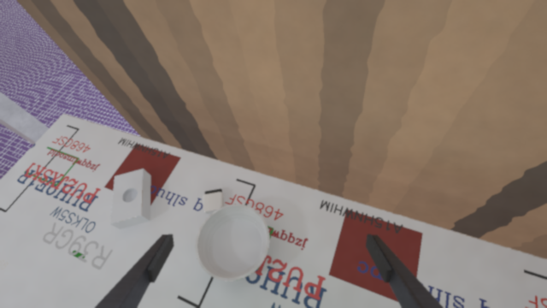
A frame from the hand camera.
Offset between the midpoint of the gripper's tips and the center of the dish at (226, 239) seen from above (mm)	85
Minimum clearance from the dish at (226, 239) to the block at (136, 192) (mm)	90
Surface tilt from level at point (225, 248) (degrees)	0
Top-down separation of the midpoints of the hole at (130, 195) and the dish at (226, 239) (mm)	169
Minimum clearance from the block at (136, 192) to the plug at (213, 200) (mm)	79
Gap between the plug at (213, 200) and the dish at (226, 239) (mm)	14
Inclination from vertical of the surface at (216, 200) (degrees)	88
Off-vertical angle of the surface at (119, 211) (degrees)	90
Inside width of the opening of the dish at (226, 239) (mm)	84
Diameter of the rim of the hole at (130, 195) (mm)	22
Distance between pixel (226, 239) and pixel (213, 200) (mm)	56
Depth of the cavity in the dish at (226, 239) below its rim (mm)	25
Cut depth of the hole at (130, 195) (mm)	7
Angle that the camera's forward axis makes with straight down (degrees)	33
